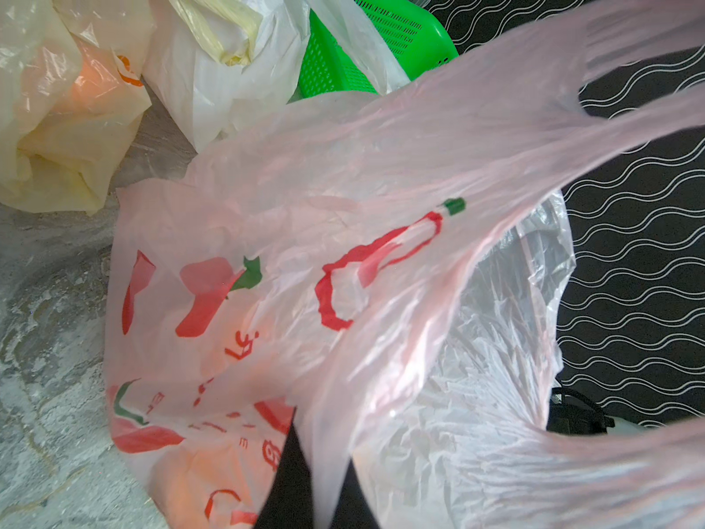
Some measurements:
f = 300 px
The real-world distance between pixel x=86, y=464 and pixel x=46, y=357 is approximately 7.4 cm.
Comparing how far pixel x=393, y=30 and pixel x=97, y=491 are from the camera, the farther is pixel x=393, y=30.
The estimated depth of pixel x=86, y=464 from the camera is 19.0 cm.
Looking at pixel x=46, y=357 and pixel x=74, y=35, what sits nearer the lens is pixel x=74, y=35.
